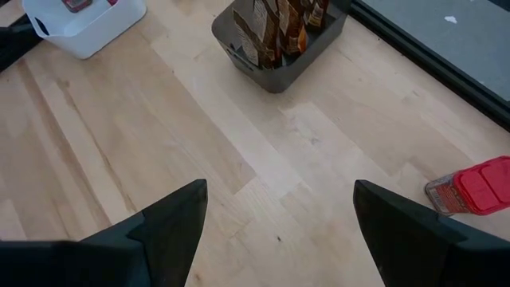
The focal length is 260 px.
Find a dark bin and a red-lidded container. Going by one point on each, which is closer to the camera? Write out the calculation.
Dark bin: at (275, 80), depth ≈ 37.9 cm
Red-lidded container: at (470, 191), depth ≈ 26.5 cm
Compare the depths: 26.5 < 37.9
Closer: red-lidded container
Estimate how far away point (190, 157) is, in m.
0.42
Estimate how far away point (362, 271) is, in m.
0.33
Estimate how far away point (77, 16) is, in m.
0.57
